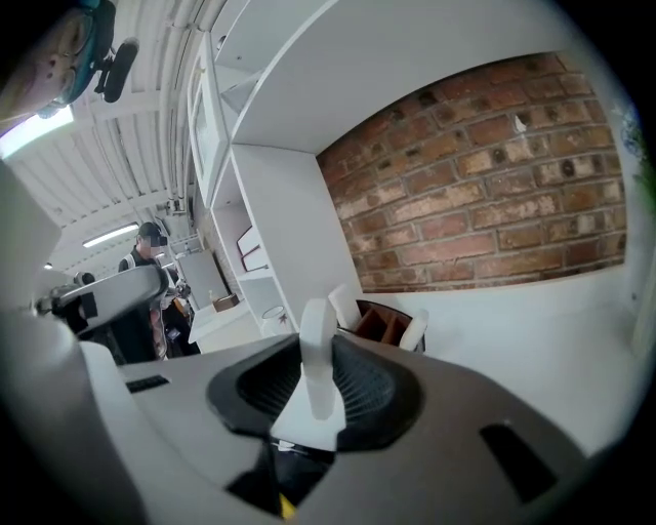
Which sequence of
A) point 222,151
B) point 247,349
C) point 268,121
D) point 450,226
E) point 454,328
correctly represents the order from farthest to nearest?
point 450,226 → point 454,328 → point 222,151 → point 268,121 → point 247,349

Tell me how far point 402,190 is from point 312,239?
258mm

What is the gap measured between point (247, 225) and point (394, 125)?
1.693ft

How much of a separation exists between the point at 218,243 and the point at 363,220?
194.9 centimetres

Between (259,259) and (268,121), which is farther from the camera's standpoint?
(259,259)

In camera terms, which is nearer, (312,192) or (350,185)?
(312,192)

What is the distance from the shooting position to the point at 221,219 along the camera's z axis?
1.434 feet

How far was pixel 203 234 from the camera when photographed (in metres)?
2.392

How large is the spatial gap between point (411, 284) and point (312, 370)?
40.9cm

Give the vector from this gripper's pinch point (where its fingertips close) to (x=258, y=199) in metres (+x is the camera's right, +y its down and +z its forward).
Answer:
(-0.100, -0.161, 0.146)

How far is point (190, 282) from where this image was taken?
1818 millimetres

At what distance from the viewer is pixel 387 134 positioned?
0.995 ft

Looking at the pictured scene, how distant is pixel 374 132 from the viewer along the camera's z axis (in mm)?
320

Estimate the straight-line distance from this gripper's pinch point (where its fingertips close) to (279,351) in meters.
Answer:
0.031

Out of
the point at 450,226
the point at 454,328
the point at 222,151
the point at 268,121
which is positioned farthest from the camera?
the point at 450,226

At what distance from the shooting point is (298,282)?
0.938ft

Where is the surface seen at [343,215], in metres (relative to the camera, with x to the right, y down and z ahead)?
(0.078, -0.144, 0.482)

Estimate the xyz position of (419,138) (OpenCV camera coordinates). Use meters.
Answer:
(0.229, -0.279, 0.263)

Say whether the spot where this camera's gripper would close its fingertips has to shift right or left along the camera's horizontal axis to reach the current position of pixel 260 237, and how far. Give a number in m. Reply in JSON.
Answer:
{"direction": "left", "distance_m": 0.091}

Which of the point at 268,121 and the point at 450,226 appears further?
the point at 450,226

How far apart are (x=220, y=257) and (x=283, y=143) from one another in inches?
83.55

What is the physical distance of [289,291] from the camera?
270mm

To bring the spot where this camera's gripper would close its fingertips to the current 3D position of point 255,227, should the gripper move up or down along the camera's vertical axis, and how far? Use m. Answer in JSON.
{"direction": "up", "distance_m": 0.110}

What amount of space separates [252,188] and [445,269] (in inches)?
18.44

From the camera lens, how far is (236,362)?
60 mm

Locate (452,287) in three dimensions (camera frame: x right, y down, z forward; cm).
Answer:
(34.6, 7.0, 32.8)

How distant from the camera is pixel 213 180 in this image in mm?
314
